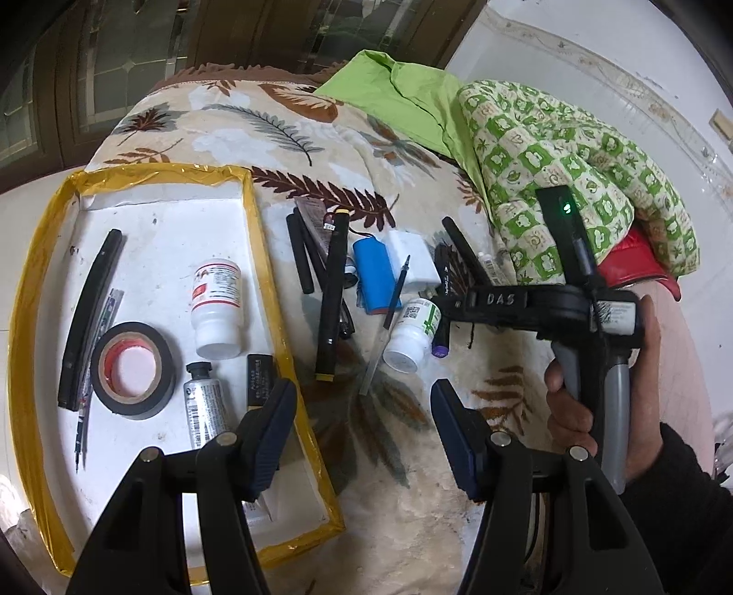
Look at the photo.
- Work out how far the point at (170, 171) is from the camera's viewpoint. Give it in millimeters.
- Around 182 millimeters.
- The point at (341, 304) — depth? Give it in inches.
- 8.3 inches.
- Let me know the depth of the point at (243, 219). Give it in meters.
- The camera is 0.231 meters from the point at (243, 219).
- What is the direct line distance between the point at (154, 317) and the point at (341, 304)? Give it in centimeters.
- Best guess: 14.0 centimeters.
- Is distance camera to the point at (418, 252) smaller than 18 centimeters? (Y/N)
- N
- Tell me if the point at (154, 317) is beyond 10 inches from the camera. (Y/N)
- N
